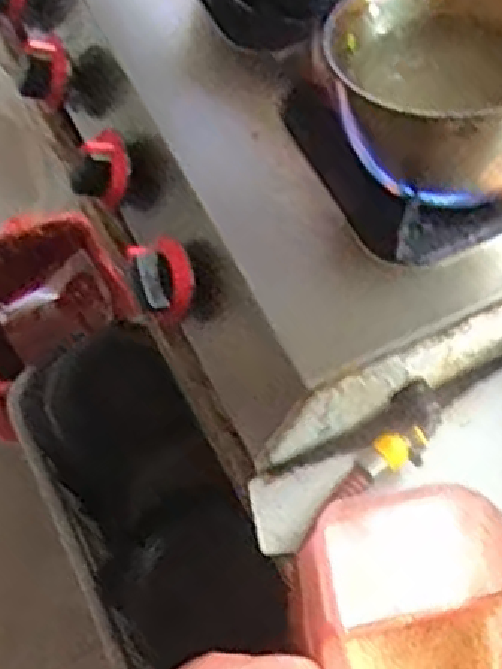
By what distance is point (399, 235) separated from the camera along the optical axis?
0.553 meters

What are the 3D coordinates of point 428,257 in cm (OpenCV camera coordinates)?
(11.6, -5.0, 54.8)

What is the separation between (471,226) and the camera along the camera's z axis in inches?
21.85

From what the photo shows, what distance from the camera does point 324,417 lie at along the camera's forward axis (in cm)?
56.3

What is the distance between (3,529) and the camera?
1.324 m

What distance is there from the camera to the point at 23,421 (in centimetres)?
99.2

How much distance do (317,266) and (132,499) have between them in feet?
1.520

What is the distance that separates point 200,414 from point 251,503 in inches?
2.83

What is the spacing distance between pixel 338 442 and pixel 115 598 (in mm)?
448

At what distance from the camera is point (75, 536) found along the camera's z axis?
3.174ft

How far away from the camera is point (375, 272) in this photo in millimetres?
557

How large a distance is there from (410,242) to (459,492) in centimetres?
20.3

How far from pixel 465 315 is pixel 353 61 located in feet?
0.618

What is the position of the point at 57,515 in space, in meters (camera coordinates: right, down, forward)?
(-0.209, 0.202, 0.980)

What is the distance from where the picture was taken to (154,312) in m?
0.581

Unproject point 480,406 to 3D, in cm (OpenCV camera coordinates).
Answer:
(16.8, 5.3, 60.5)

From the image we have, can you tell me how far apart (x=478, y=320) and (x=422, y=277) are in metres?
0.048

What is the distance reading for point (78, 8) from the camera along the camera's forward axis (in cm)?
70.9
